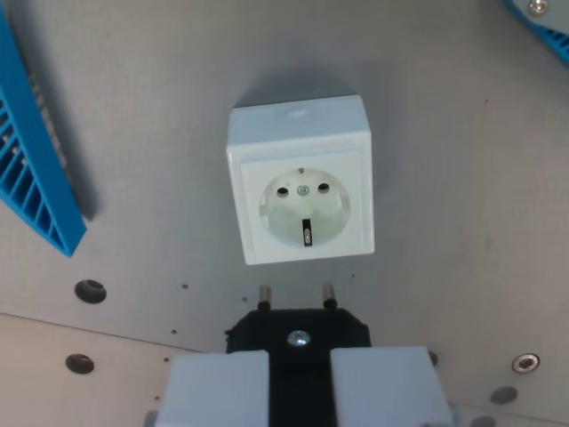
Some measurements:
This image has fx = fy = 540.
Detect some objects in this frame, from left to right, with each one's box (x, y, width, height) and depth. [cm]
1. blue plastic part: [0, 8, 86, 248], 24.9 cm
2. white power socket: [227, 96, 147, 168], 22.7 cm

